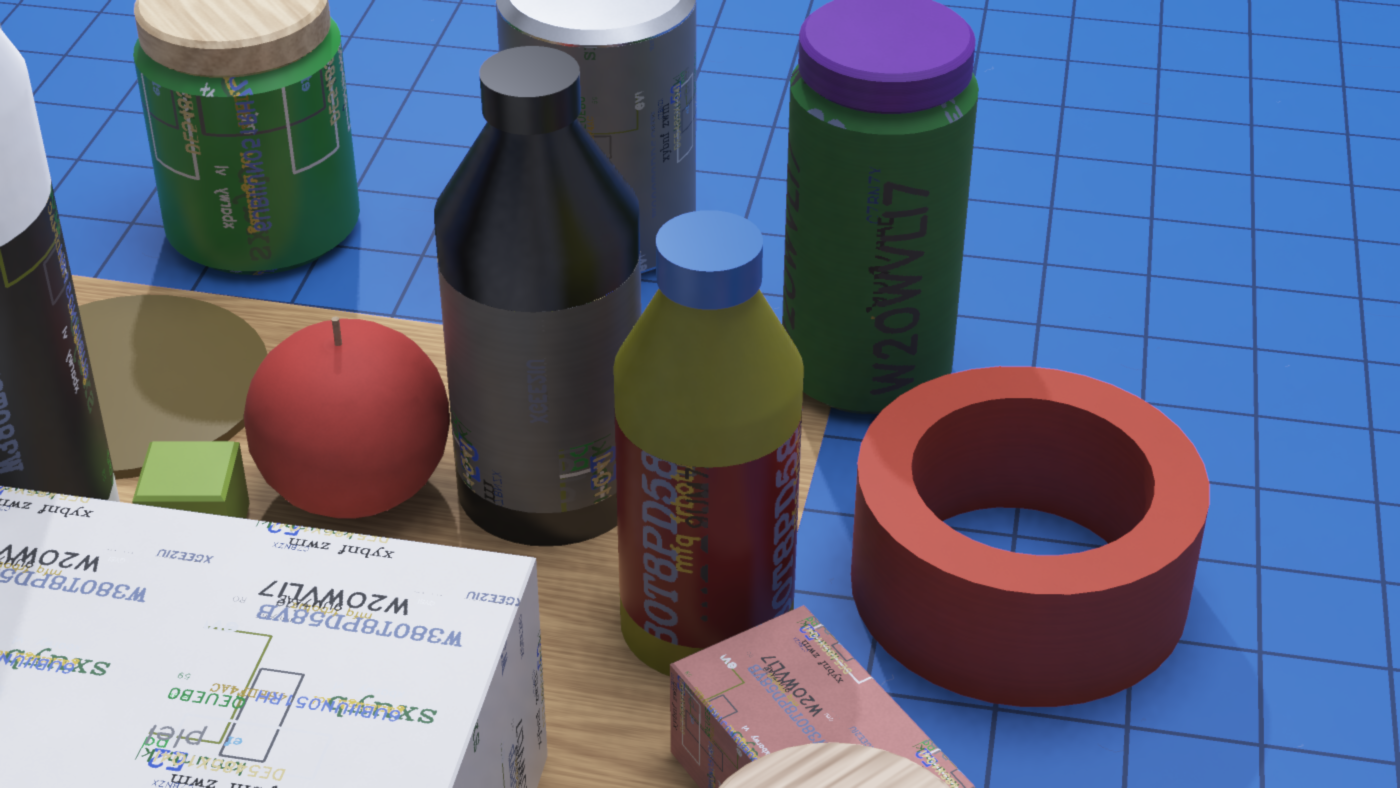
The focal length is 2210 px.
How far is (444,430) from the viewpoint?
73.3cm

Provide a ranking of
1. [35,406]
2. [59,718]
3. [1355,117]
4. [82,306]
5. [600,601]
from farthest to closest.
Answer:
[1355,117]
[82,306]
[600,601]
[35,406]
[59,718]

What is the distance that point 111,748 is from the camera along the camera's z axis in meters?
0.56

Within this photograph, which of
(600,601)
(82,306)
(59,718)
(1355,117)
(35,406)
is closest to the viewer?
(59,718)

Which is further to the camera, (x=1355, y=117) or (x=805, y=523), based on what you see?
(x=1355, y=117)

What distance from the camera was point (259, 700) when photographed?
568 mm

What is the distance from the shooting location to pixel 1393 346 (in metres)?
0.82

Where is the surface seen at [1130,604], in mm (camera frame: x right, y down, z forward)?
(129, 63, 660)

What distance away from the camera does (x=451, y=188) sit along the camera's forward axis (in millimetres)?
680

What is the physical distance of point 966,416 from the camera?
2.368 ft

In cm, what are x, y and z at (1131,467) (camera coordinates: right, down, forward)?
(13.9, 2.4, 71.1)

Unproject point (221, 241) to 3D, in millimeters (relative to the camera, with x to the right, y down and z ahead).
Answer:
(-182, -58, 841)

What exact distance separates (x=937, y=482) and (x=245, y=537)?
0.775ft

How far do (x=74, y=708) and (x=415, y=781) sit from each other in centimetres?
9.3

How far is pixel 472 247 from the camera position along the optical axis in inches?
26.34

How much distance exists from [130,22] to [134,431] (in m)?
0.31

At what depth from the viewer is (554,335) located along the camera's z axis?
26.82 inches

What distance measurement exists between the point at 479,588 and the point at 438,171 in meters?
0.35

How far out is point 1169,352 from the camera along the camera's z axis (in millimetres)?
820

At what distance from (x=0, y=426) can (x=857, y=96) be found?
28.2cm

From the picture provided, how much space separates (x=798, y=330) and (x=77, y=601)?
0.28 m

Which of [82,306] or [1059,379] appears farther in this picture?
[82,306]

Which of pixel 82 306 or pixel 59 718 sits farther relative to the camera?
pixel 82 306
